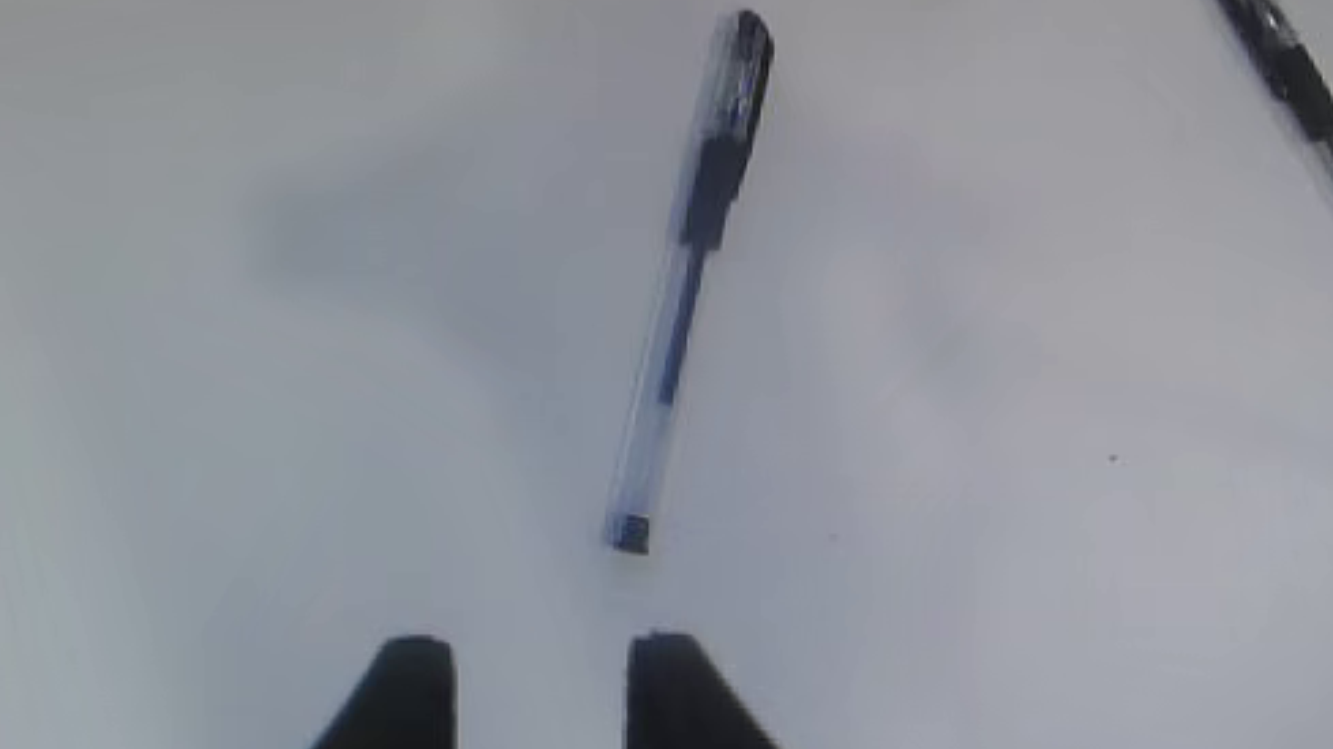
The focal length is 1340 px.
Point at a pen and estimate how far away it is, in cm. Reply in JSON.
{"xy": [745, 58], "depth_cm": 35.8}
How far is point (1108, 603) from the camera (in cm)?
37.1
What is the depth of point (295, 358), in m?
0.318
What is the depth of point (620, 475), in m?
0.337
